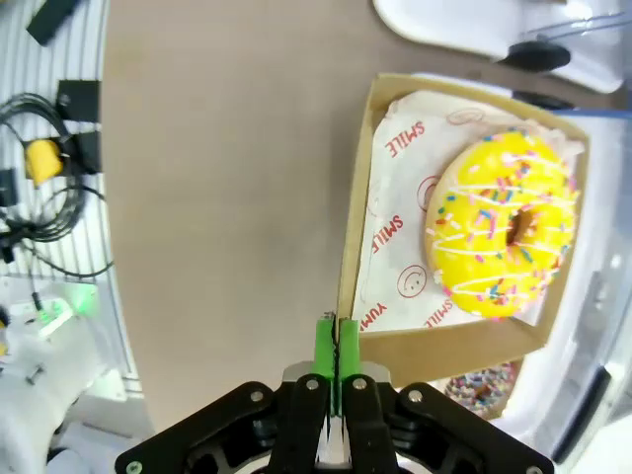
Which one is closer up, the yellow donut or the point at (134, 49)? the yellow donut
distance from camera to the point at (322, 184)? 31.9 centimetres
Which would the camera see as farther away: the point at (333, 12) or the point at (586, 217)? the point at (586, 217)
